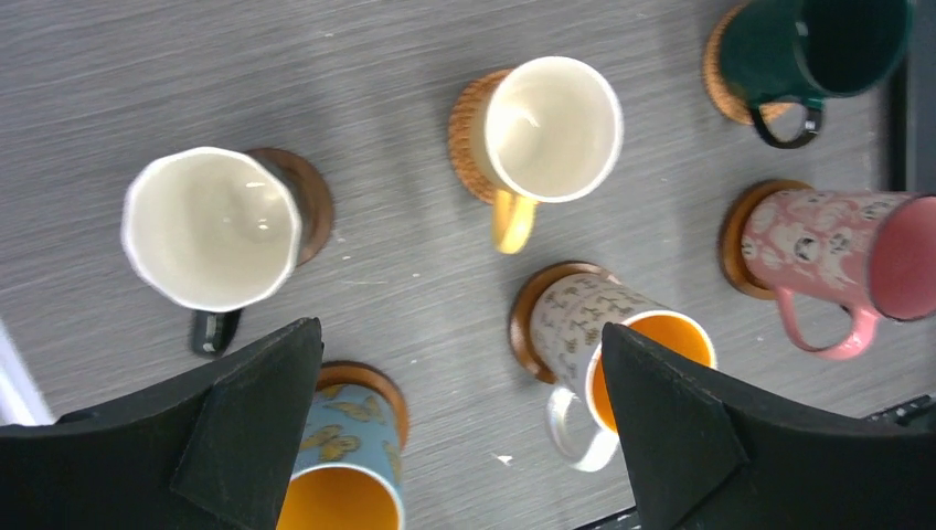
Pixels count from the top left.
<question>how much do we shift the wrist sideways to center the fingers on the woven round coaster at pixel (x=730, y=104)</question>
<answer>Seen from the wrist camera, the woven round coaster at pixel (x=730, y=104) is offset from the fingertips by 223 mm right.</answer>
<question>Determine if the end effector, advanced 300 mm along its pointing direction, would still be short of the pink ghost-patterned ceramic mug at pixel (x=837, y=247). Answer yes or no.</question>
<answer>No</answer>
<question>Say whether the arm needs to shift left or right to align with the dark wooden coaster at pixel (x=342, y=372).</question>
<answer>With respect to the fingers, the dark wooden coaster at pixel (x=342, y=372) is located on the left.</answer>
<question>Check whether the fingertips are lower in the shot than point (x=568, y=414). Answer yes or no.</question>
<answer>No.</answer>
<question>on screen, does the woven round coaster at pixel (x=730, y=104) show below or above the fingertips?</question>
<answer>The woven round coaster at pixel (x=730, y=104) appears above the fingertips in the image.</answer>
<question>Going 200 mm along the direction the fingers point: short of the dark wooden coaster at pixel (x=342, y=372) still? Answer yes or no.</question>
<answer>No</answer>
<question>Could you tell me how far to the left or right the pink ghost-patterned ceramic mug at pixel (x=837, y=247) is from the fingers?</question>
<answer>The side-to-side move that centers the gripper on the pink ghost-patterned ceramic mug at pixel (x=837, y=247) is 258 mm right.</answer>
